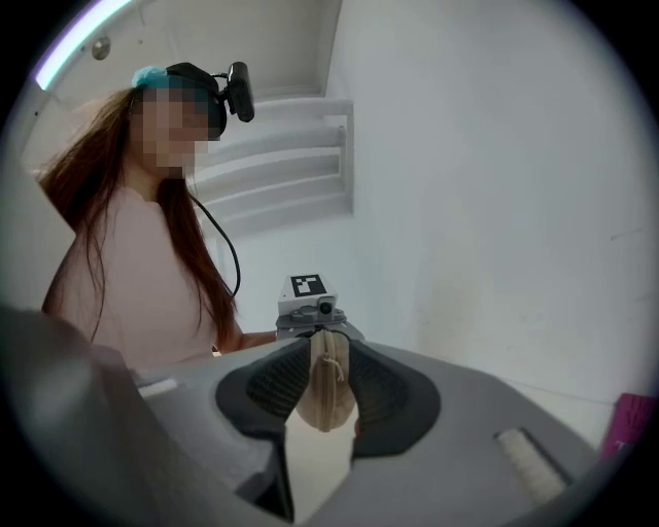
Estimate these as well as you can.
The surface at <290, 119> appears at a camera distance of 839 millimeters.
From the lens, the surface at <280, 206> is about 1076 millimeters away.
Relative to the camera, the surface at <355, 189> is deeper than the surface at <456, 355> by 552 millimeters.
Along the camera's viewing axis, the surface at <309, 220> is 1074 millimeters out.
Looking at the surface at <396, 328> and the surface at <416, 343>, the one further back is the surface at <396, 328>.
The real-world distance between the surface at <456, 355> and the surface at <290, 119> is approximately 1550 millimeters.
